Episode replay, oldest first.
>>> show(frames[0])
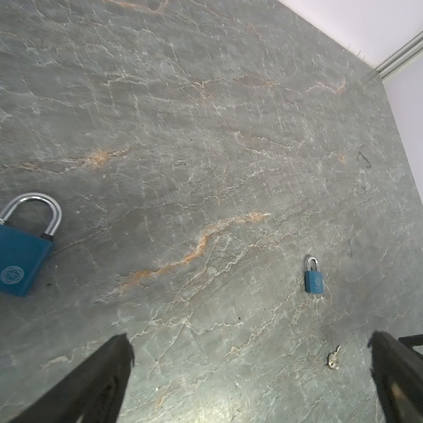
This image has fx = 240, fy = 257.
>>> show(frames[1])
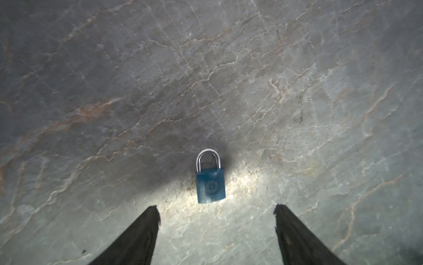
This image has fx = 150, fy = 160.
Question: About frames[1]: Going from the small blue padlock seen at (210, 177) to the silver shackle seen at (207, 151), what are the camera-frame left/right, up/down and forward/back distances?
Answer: Left 0.2 centimetres, up 2.0 centimetres, forward 0.3 centimetres

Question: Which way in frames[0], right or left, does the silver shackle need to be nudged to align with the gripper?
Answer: Right

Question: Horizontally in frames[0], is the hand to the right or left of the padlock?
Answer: Right

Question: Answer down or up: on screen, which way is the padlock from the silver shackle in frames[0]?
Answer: Down

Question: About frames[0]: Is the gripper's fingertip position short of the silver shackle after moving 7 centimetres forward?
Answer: Yes

